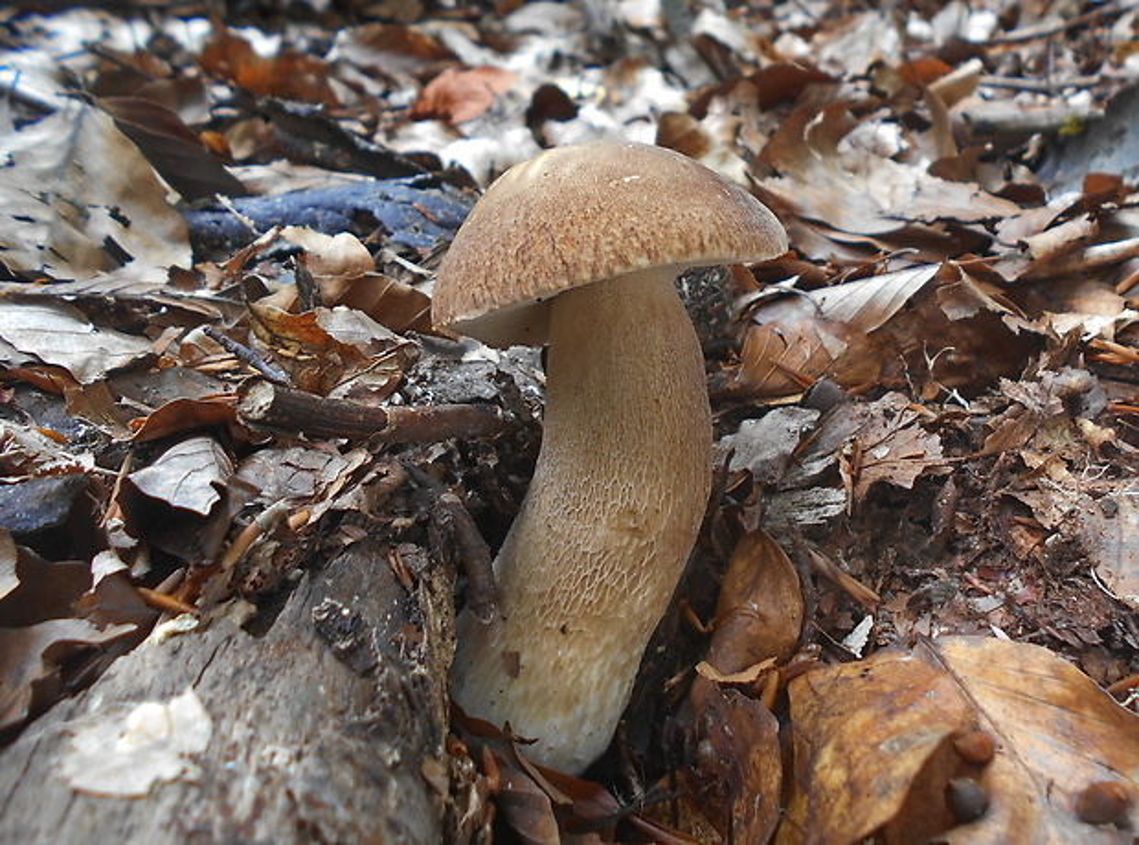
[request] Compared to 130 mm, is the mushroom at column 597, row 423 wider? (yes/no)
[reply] No
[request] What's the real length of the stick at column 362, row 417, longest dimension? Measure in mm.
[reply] 57 mm
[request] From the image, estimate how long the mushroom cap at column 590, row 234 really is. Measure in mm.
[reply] 65 mm
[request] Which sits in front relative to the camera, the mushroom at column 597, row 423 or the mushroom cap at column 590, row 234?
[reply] The mushroom cap
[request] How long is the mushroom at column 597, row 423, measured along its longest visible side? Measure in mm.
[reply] 146 mm
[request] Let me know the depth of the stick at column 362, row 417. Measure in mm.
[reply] 176 mm
